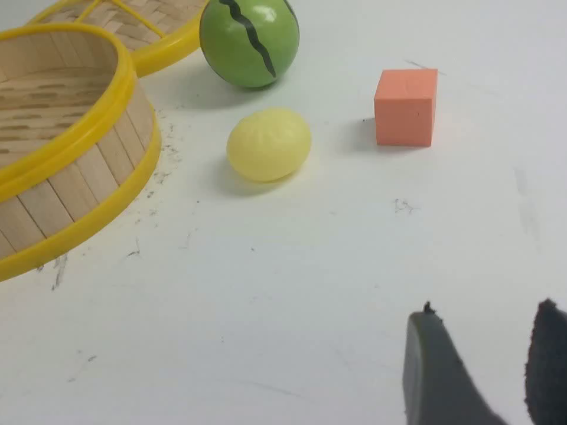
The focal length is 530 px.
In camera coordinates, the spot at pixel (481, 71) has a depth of 0.370 m.
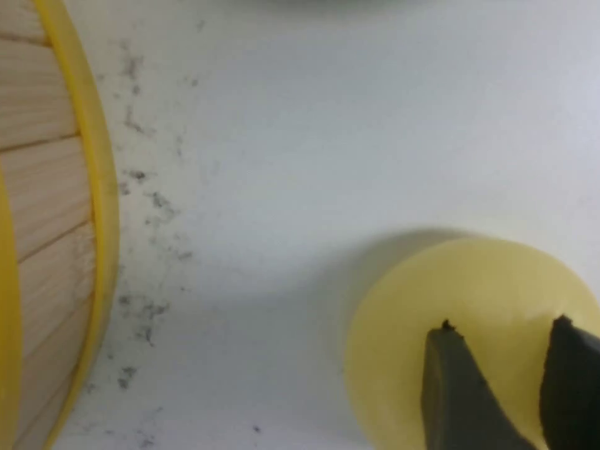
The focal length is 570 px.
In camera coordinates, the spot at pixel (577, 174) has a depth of 0.132 m.
